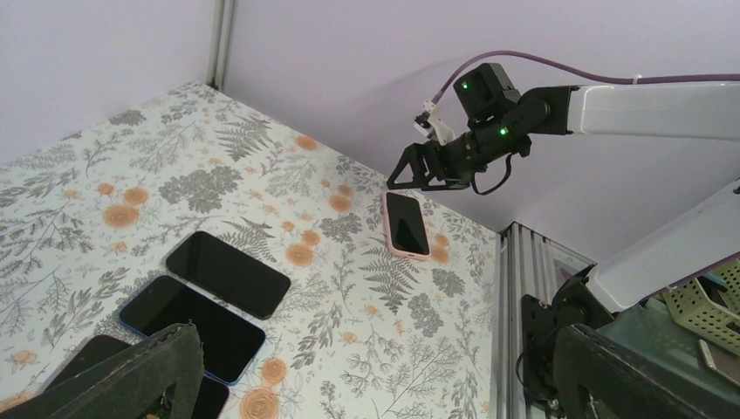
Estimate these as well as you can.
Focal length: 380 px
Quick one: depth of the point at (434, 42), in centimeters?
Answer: I'd say 67.7 cm.
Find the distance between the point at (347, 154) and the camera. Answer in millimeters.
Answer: The camera is 850 mm from the point at (347, 154).
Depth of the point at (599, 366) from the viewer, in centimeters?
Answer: I'd say 7.5 cm.
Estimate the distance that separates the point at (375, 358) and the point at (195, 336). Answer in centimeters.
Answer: That's roughly 42.0 cm.
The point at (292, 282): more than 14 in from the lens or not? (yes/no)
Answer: yes
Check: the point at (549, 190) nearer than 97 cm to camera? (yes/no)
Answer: yes
